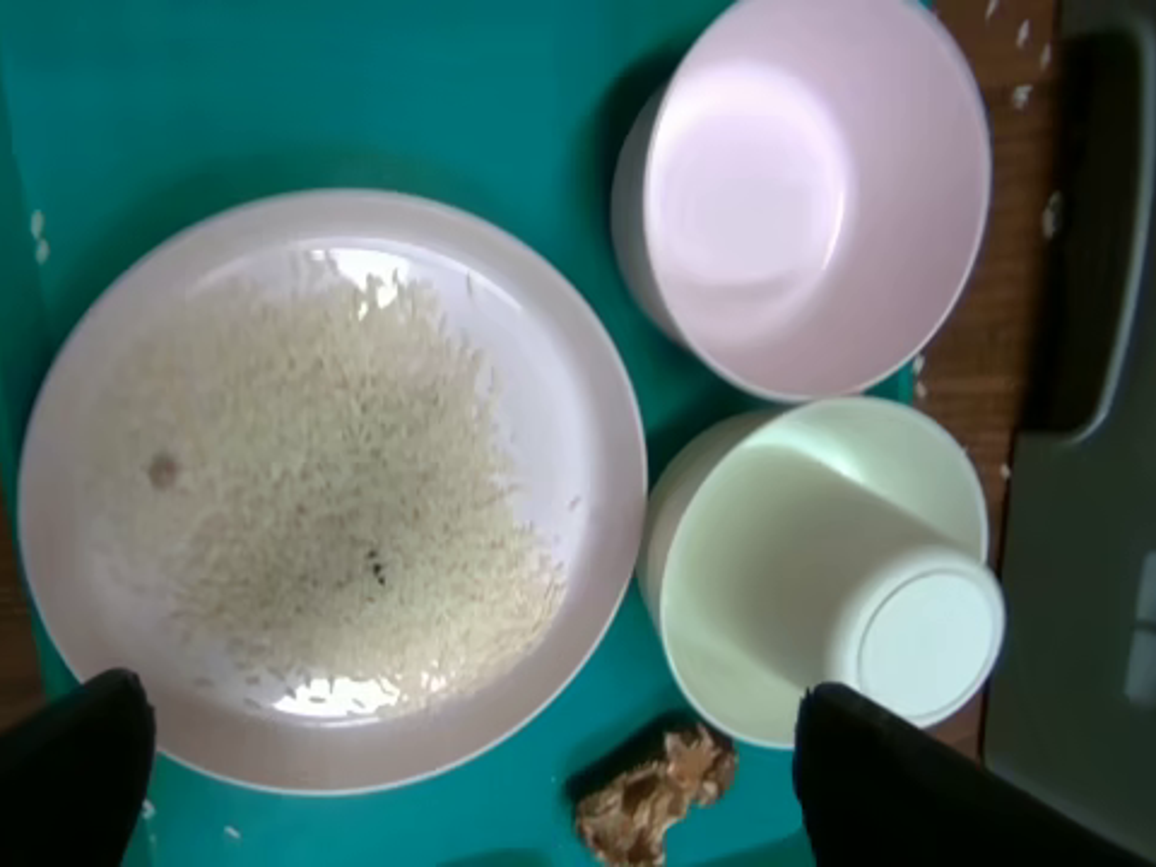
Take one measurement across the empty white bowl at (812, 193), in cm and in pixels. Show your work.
Physical size ≈ 11.6 cm
Edges: (610, 202), (991, 202)
Apparent size = 991 - 610 = 381 px
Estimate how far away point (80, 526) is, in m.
0.226
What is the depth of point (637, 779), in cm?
28.6
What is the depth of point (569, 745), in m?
0.293
